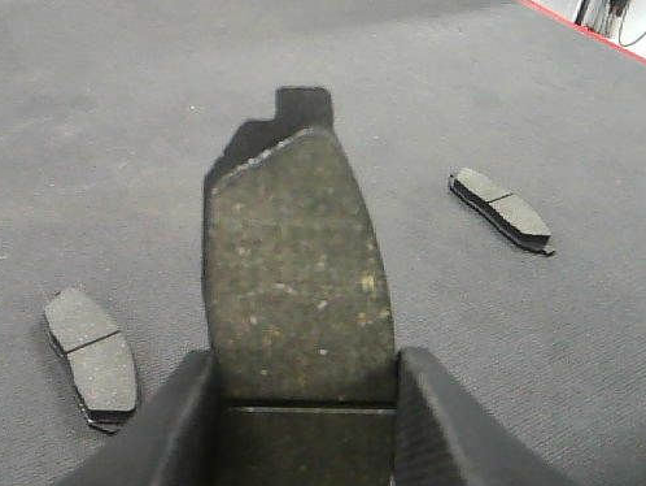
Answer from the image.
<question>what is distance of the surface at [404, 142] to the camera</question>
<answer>619 mm</answer>
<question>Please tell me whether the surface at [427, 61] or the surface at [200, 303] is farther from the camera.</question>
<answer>the surface at [427, 61]</answer>
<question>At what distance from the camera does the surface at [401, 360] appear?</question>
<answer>118 mm</answer>
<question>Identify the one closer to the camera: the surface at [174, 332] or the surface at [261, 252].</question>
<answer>the surface at [261, 252]</answer>
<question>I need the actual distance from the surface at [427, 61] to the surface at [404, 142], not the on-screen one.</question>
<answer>207 mm</answer>
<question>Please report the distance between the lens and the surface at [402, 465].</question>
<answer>113 mm</answer>
